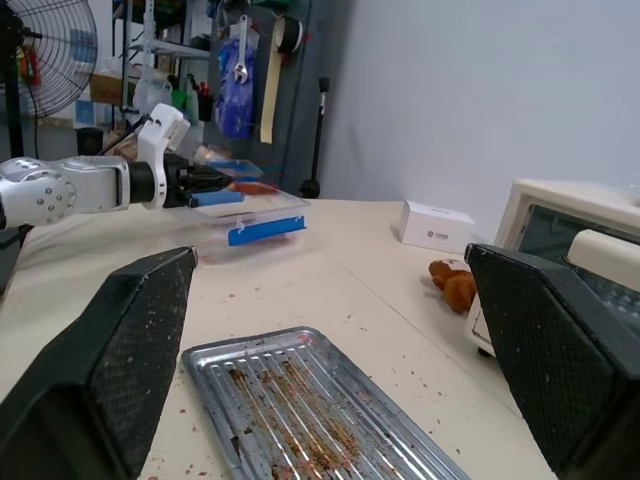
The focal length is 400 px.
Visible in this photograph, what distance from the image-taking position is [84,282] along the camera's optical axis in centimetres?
41.7

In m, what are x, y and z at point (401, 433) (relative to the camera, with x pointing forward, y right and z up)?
(0.289, 0.064, -0.144)

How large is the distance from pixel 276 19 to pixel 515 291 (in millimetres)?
1212

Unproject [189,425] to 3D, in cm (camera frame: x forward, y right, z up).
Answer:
(26.6, -8.5, -12.7)

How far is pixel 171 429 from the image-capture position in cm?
26.0

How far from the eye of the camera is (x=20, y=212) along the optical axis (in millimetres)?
350

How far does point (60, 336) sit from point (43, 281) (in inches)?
16.44

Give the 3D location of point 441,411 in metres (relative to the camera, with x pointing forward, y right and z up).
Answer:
(0.325, 0.105, -0.144)

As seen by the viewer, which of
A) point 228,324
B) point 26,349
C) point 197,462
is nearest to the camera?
point 197,462

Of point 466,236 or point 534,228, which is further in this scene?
point 466,236

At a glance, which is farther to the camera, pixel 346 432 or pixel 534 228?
pixel 534 228

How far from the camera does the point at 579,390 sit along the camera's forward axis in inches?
2.43

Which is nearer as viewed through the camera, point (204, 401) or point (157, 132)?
point (204, 401)

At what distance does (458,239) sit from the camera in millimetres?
737

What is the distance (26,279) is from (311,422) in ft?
1.080

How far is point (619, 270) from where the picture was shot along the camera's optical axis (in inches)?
11.24

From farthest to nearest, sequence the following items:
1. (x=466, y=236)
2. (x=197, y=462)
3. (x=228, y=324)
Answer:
(x=466, y=236) → (x=228, y=324) → (x=197, y=462)

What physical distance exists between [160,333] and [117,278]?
1.4 centimetres

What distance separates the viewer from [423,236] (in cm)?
73.7

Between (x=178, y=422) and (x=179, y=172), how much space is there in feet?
0.982

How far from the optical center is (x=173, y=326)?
0.279ft

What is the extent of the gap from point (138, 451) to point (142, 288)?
0.093 ft

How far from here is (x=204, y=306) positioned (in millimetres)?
418
